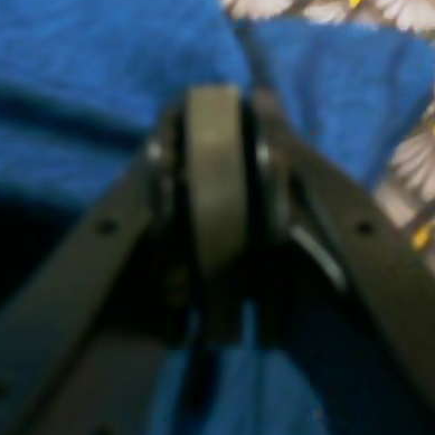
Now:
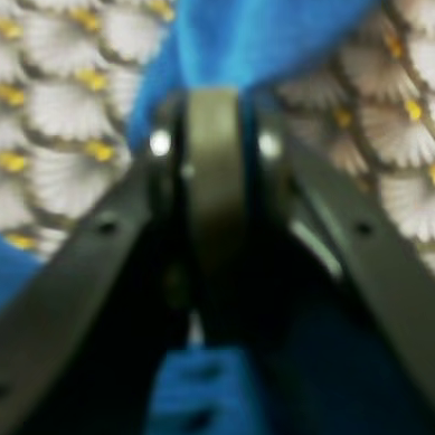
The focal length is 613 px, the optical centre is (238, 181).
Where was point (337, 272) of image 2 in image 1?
on the gripper
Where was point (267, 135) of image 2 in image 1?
on the gripper
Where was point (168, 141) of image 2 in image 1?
on the gripper
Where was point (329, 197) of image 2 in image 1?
on the gripper
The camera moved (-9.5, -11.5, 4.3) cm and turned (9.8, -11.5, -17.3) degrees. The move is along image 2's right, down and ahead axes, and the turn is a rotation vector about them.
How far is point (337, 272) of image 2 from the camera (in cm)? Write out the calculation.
Same point in image 1: it moves with the camera, so can't triangulate
Depth ≈ 7.7 cm
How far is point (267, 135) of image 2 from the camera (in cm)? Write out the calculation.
Same point in image 1: it moves with the camera, so can't triangulate
Depth ≈ 10.1 cm
